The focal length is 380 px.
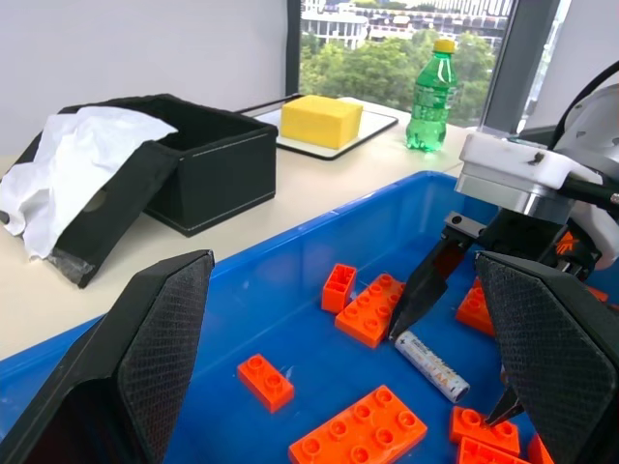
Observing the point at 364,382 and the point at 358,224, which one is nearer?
the point at 364,382

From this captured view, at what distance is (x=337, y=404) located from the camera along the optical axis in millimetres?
205

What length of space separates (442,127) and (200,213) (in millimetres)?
417

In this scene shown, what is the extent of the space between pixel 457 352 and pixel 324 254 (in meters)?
0.106

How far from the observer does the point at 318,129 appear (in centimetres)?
57.2

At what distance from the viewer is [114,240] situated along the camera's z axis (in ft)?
0.952

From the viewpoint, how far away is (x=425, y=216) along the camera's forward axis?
0.358 m

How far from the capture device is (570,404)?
0.212 feet

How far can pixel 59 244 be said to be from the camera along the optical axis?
302mm

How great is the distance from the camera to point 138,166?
31.3 cm

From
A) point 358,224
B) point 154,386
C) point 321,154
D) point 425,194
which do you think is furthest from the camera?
point 321,154

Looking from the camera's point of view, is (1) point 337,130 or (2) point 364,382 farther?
(1) point 337,130

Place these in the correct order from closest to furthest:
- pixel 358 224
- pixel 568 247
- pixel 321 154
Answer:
pixel 568 247, pixel 358 224, pixel 321 154

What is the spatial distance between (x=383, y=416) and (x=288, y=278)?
0.099 m

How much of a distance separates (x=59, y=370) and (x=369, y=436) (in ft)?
0.519

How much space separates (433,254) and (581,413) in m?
0.181

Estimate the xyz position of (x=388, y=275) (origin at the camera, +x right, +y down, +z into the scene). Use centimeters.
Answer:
(6.1, 3.2, 28.2)

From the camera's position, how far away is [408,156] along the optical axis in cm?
59.3

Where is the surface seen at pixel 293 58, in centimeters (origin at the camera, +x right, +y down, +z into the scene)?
(-3.2, -44.6, 96.5)

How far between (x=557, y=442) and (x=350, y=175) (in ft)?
1.496

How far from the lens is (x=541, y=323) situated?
0.073m

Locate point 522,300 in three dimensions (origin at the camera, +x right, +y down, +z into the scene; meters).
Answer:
(0.046, 0.014, 0.080)

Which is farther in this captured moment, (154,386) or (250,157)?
(250,157)
